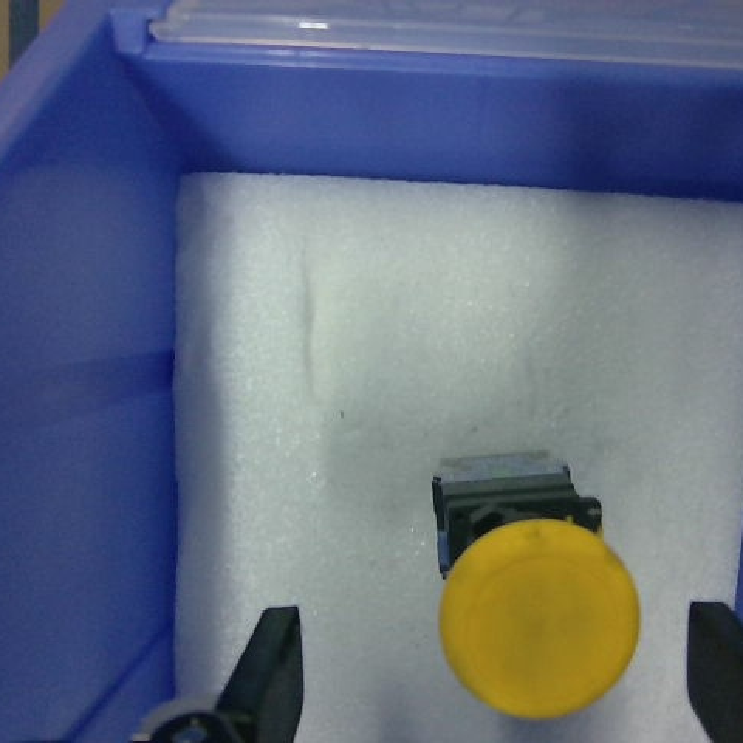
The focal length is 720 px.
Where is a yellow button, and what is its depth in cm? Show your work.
Location: (539, 618)
Edge pixels: (440, 619), (638, 619)
Apparent size = 638 − 440 = 198 px
Real size ≈ 3.9 cm
Distance from the camera = focal length × real size ÷ apparent size = 720 × 3.9 ÷ 198 = 14.2 cm
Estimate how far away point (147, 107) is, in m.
0.188
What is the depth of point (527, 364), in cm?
21.1
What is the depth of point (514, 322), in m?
0.210
